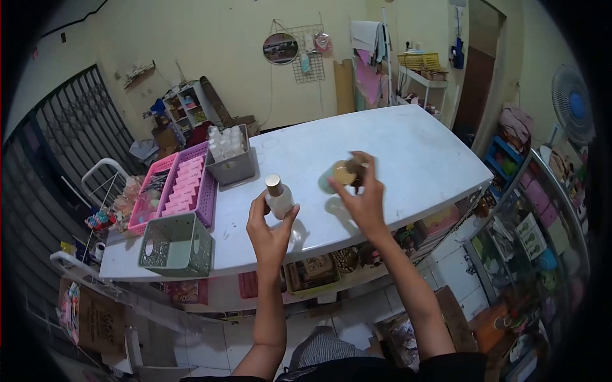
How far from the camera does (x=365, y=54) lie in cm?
126.5

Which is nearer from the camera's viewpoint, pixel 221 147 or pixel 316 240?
pixel 316 240

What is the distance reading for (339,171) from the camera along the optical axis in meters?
0.286

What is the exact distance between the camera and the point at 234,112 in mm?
2196

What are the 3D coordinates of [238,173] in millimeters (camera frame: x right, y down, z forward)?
(-142, -30, 428)

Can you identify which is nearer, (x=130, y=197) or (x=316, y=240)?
(x=316, y=240)

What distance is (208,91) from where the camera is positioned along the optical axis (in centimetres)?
188.7

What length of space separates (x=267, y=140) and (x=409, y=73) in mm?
1087

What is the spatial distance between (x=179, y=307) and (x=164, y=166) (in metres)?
0.638

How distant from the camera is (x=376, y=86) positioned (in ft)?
4.535

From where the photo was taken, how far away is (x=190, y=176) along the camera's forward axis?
41.0 centimetres

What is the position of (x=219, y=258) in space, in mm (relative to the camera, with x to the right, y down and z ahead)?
(-157, 137, 333)

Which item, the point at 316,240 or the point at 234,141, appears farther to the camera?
the point at 234,141

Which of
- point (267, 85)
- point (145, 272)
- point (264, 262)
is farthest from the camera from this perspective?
point (267, 85)

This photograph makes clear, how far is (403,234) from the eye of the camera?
1.882ft

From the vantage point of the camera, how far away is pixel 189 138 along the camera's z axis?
207.1 centimetres

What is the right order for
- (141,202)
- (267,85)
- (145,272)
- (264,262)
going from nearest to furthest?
(264,262) → (145,272) → (141,202) → (267,85)

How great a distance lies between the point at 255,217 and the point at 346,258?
421mm

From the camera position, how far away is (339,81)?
196.9 centimetres

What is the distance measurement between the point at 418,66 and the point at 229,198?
1.227 meters

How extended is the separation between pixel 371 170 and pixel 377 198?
1.60 inches

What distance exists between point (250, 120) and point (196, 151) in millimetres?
1791

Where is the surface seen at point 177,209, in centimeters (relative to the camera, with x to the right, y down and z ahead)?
(-25.0, 4.5, 33.5)
